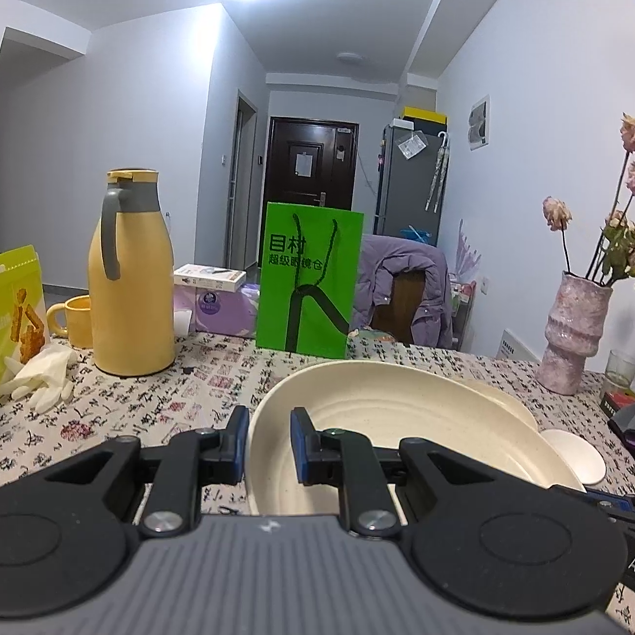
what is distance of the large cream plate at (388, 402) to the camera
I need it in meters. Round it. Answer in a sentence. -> Seen from the camera, the large cream plate at (388, 402) lies at a depth of 0.20 m.
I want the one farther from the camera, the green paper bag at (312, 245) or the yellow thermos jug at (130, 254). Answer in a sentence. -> Between the green paper bag at (312, 245) and the yellow thermos jug at (130, 254), the greater distance from the camera belongs to the green paper bag.
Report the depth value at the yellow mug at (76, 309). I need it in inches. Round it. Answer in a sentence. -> The z-distance from the camera to the yellow mug at (76, 309) is 23 in.
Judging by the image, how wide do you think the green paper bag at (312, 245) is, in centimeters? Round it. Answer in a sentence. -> For the green paper bag at (312, 245), the width is 17 cm.
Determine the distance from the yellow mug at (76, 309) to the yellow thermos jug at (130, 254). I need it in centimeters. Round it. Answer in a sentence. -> Going straight from the yellow mug at (76, 309) to the yellow thermos jug at (130, 254) covers 20 cm.
